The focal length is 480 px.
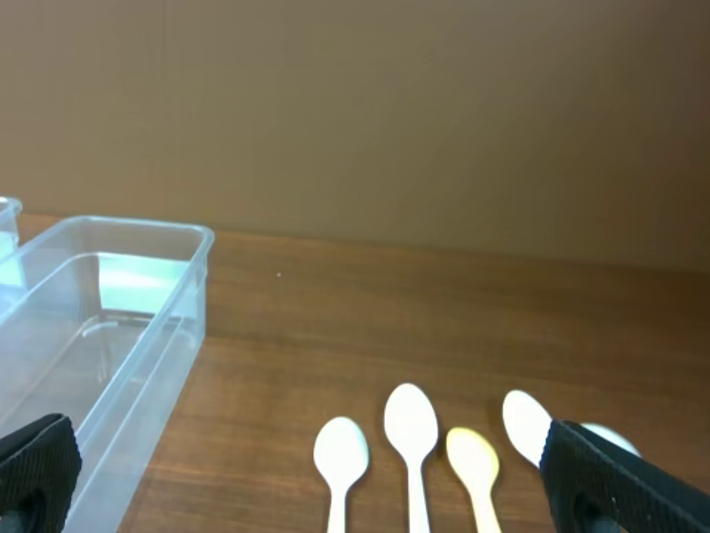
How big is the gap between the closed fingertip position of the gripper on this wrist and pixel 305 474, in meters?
0.232

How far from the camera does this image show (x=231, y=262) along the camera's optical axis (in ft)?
1.789

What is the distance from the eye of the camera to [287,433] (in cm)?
33.1

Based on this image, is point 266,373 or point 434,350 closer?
point 266,373

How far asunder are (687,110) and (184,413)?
606 mm

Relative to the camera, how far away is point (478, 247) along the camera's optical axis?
645 millimetres

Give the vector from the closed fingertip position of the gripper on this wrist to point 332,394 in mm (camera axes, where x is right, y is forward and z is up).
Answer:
(-9, 278, -65)

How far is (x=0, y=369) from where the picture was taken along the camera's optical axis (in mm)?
334

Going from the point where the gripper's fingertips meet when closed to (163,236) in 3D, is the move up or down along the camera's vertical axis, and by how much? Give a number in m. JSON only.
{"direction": "up", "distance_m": 0.059}

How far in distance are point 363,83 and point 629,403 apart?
15.89 inches

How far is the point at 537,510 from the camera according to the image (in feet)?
0.997

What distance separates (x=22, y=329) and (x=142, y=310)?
9.7 centimetres

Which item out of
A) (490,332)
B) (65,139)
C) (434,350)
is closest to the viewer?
(434,350)

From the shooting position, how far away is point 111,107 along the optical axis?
549 mm

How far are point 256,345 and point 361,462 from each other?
0.148m

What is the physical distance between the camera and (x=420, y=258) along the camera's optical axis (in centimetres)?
61.0

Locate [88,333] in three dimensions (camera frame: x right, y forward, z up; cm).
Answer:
(-23.3, 39.7, -5.9)

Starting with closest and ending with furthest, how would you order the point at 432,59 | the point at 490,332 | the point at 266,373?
the point at 266,373, the point at 490,332, the point at 432,59

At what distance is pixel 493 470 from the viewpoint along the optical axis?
319 mm

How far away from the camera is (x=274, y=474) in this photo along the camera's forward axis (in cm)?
30.0

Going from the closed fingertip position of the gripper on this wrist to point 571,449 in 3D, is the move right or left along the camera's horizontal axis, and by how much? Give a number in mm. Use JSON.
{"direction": "right", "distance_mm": 48}

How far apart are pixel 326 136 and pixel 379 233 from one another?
5.64 inches

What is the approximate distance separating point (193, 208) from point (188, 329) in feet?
1.001

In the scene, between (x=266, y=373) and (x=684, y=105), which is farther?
(x=684, y=105)

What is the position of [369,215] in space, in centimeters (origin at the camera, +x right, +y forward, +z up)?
(1.6, 62.1, 6.5)

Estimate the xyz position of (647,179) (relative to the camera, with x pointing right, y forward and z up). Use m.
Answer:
(0.345, 0.602, 0.103)

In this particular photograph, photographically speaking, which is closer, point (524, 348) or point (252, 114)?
point (524, 348)
